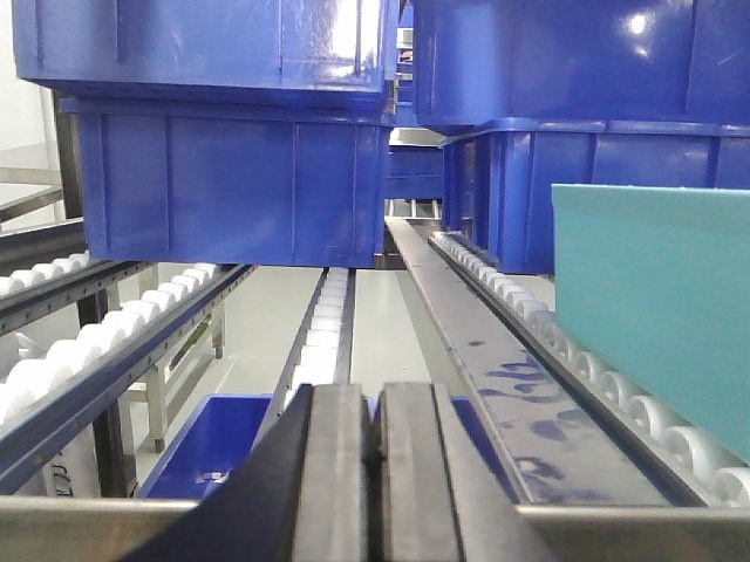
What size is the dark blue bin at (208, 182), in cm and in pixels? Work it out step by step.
True span ≈ 31.3 cm
Edges: (84, 179), (382, 187)
Span in the image = √((382 − 84)² + (187 − 179)²) = 298 px
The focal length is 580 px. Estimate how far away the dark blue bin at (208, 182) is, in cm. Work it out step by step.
Distance = focal length × true span ÷ span in the image = 580 × 31.3 ÷ 298 = 60.9 cm
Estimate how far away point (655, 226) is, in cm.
29.7
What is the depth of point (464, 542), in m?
0.068
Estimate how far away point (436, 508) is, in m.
0.075
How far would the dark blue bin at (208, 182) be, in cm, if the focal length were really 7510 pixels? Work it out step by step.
Distance = focal length × true span ÷ span in the image = 7510 × 31.3 ÷ 298 = 788.8 cm
